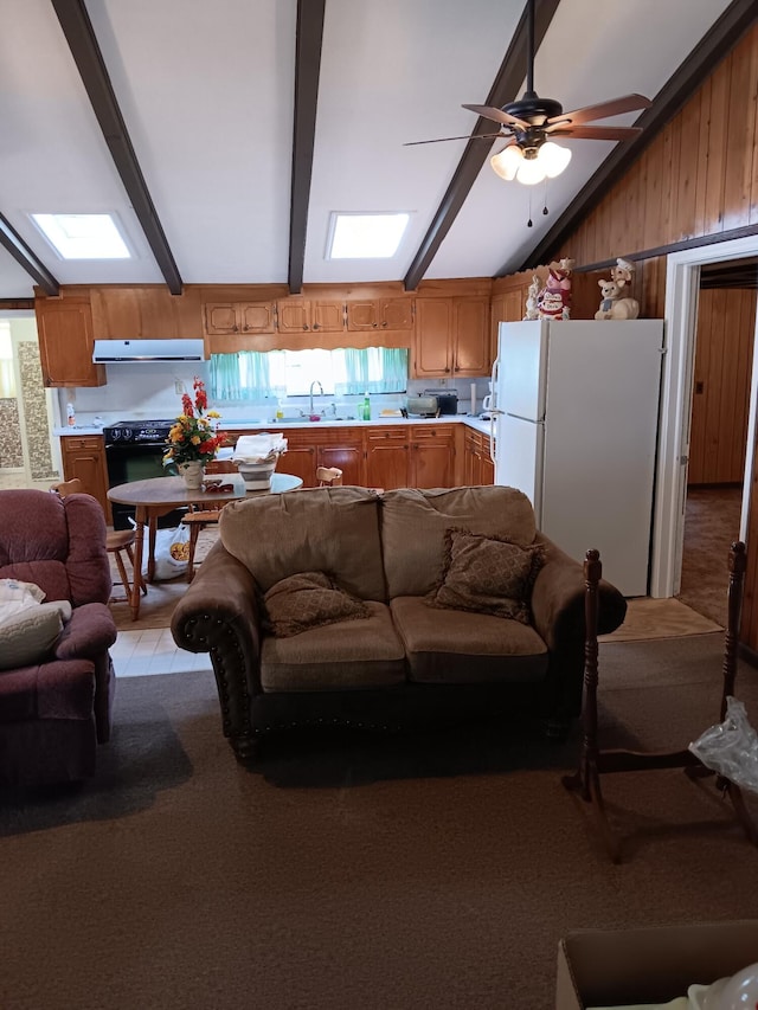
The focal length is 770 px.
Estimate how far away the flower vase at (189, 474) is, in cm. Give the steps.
Edge pixels: (191, 460), (191, 491)
Actual size ≈ 18.7 cm
Apparent size = 491 - 460 = 31 px
Depth = focal length * actual size / apparent size = 770 * 18.7 / 31 = 464.5 cm
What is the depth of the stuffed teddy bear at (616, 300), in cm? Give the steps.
Edge pixels: (595, 313), (639, 313)
Actual size ≈ 27.1 cm
Apparent size = 639 - 595 = 44 px
Depth = focal length * actual size / apparent size = 770 * 27.1 / 44 = 474.2 cm
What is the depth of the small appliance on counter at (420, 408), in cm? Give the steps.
Edge pixels: (406, 408), (439, 408)
Actual size ≈ 32.5 cm
Apparent size = 439 - 406 = 33 px
Depth = focal length * actual size / apparent size = 770 * 32.5 / 33 = 758.3 cm
